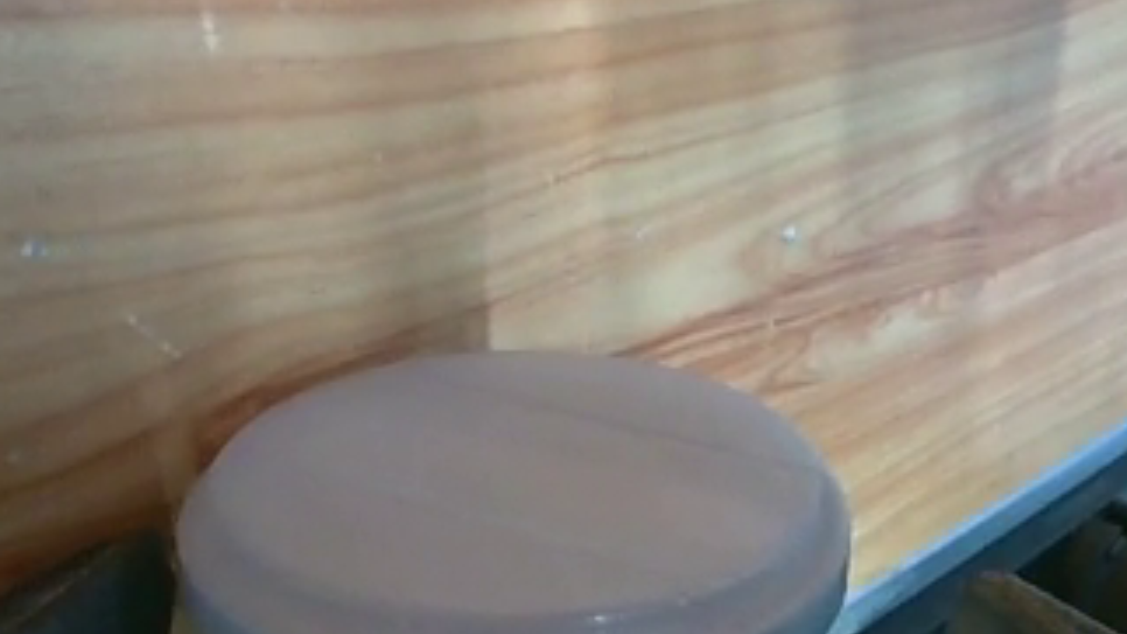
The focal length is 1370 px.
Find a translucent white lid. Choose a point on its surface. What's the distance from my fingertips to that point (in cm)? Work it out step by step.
Where the fingertips would meet: pixel (550, 593), depth ≈ 14.9 cm
Translucent white lid: pixel (491, 548), depth ≈ 12.7 cm
Ahead = object depth - fingertip depth = 12.7 - 14.9 = -2.2 cm
Right of the fingertips ≈ -0.5 cm
Down from the fingertips ≈ -0.7 cm
Distance = sqrt(ahead^2 + right^2 + down^2) = sqrt((-2.2)^2 + (-0.5)^2 + (-0.7)^2) = 2.4 cm
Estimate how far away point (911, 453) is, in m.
0.277
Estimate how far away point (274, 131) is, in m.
0.151
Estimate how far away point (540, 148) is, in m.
0.181
